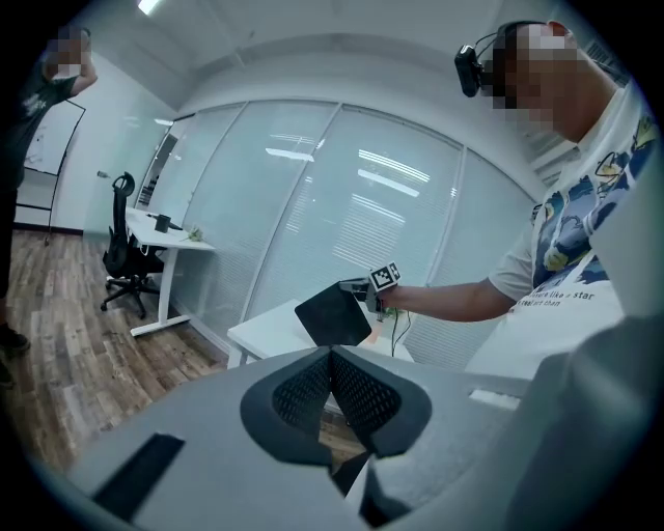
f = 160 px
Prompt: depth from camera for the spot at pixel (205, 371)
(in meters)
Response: 0.888 meters

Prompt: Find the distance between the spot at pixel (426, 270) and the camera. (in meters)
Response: 1.001 meters

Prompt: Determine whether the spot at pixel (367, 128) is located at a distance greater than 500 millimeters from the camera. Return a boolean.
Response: True

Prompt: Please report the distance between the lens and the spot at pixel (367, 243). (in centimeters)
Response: 105.1 centimeters

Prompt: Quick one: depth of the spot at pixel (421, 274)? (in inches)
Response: 39.6 inches

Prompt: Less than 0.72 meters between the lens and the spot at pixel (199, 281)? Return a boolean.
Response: False

